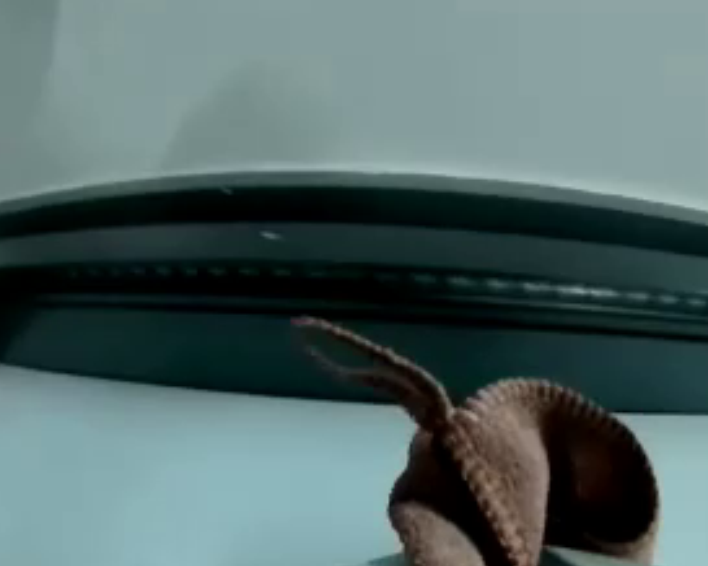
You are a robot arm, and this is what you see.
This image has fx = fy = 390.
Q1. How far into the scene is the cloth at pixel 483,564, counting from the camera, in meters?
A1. Around 0.074 meters

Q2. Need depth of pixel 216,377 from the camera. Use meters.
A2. Around 0.226 meters

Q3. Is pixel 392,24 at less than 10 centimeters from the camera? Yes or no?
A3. No

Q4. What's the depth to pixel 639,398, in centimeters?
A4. Around 16.1 centimeters

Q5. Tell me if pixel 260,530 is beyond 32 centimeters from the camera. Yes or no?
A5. No

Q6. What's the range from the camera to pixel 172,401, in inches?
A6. Around 9.1 inches

